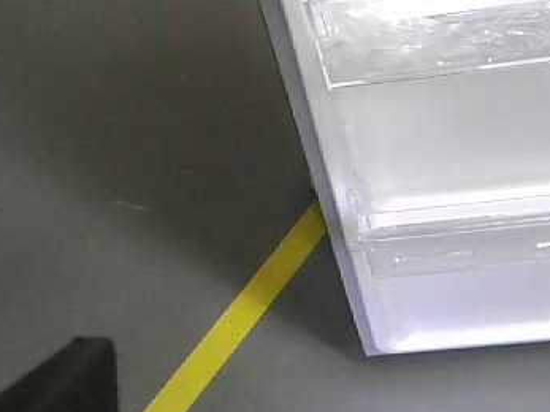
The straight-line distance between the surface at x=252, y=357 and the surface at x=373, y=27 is 2.5 ft.
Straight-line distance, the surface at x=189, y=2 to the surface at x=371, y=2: 4.1 ft.
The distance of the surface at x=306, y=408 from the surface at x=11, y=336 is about 1.7 ft.
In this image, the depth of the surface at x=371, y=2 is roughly 1.7 ft.
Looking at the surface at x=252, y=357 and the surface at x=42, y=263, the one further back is the surface at x=42, y=263.
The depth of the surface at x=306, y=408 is 3.7 ft.
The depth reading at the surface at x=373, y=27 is 1.8 ft.
